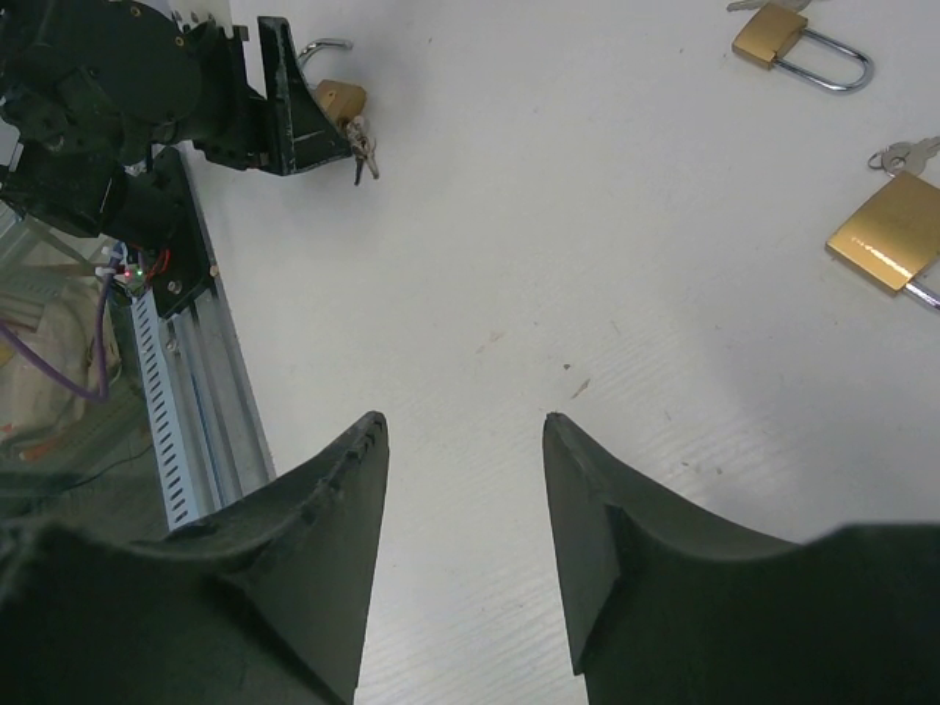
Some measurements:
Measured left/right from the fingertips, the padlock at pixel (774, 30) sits 17.0 cm right.
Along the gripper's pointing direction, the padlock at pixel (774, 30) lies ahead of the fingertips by 26.2 cm.
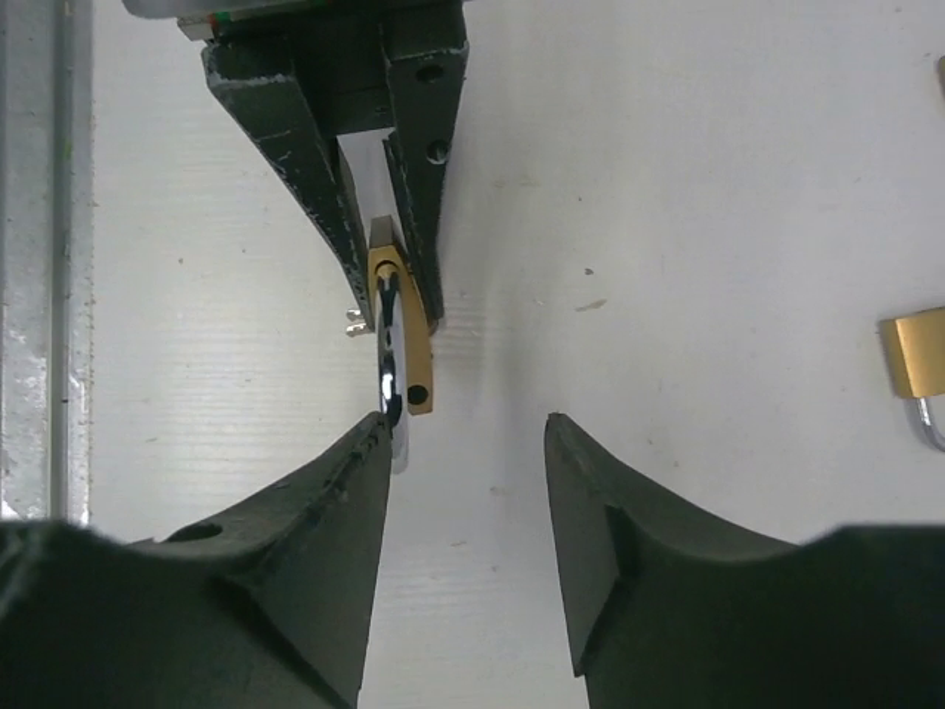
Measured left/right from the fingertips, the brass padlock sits 20.9 cm right.
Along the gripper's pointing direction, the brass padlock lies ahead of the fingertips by 9.8 cm.
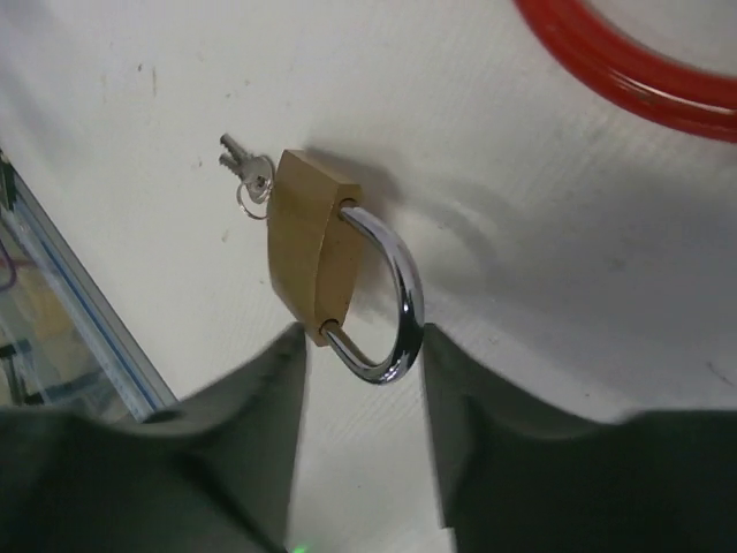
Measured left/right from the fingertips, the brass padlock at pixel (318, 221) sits 1.7 cm left.
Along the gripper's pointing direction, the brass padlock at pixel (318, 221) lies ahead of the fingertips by 3.9 cm.
